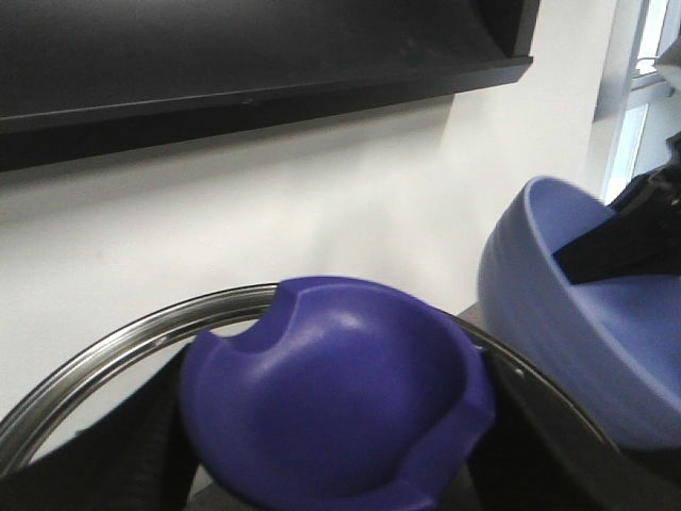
As seen in the photo, which lies farther from the camera: pixel [402, 268] or pixel [620, 265]?
Answer: pixel [402, 268]
As seen in the photo, which lies farther from the camera: pixel [56, 204] or pixel [294, 490]?
Answer: pixel [56, 204]
As seen in the photo, which lies farther from the camera: pixel [335, 490] or pixel [399, 300]?
Answer: pixel [399, 300]
How far away from the viewer does pixel [97, 33] sit? Write numbers in words.
Answer: twenty-four centimetres
